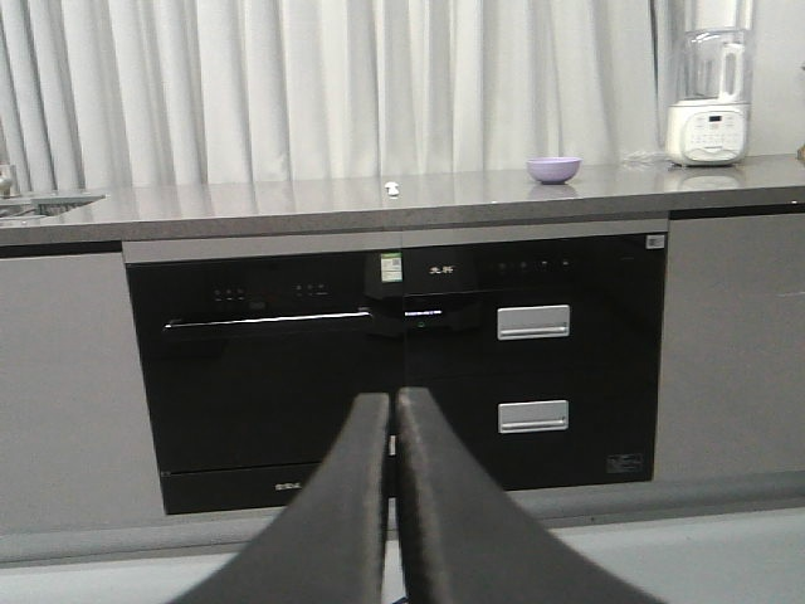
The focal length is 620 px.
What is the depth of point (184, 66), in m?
1.853
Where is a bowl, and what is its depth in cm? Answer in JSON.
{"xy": [551, 170], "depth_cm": 151.2}
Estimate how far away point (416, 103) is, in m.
1.890
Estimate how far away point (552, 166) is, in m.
1.504
